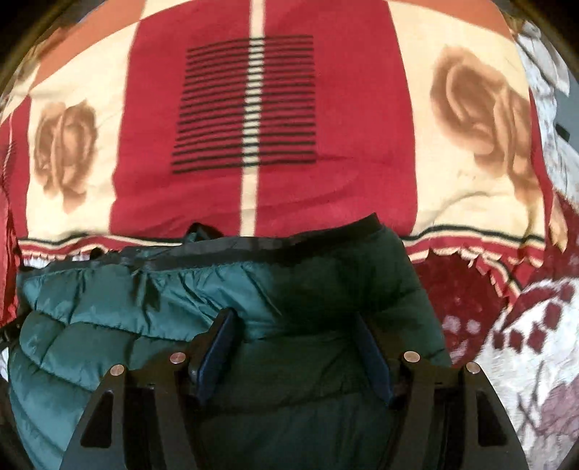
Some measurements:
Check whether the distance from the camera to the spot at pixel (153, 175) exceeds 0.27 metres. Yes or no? no
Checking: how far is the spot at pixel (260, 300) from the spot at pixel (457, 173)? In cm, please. 19.4 centimetres
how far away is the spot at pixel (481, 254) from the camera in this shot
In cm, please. 16.1 centimetres
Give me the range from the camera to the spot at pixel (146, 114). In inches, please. 5.6 inches
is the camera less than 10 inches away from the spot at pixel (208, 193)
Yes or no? yes
